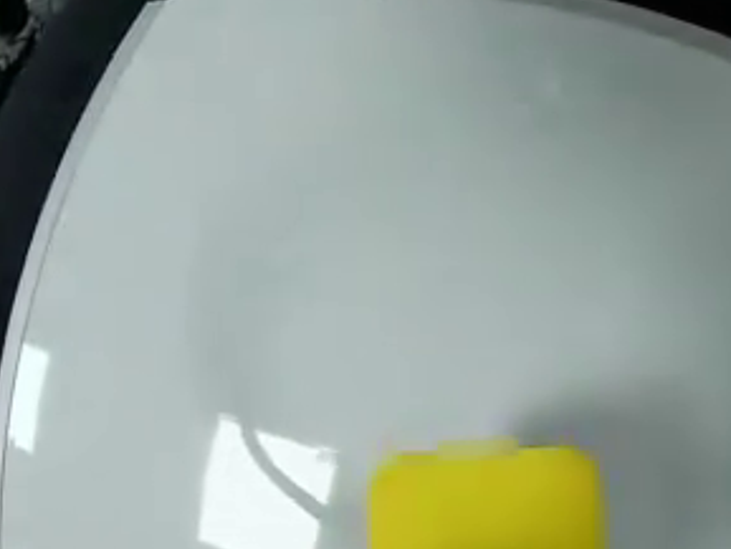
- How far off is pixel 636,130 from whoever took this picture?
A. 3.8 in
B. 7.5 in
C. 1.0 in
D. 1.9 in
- B
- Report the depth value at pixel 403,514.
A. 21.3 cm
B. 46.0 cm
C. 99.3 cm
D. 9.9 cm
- D
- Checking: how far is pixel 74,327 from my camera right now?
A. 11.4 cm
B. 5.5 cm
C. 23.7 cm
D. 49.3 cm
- C
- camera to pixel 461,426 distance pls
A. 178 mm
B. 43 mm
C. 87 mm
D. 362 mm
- A
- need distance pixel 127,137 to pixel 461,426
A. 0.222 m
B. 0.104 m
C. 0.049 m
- A
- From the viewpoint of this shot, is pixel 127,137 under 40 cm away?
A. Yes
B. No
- A
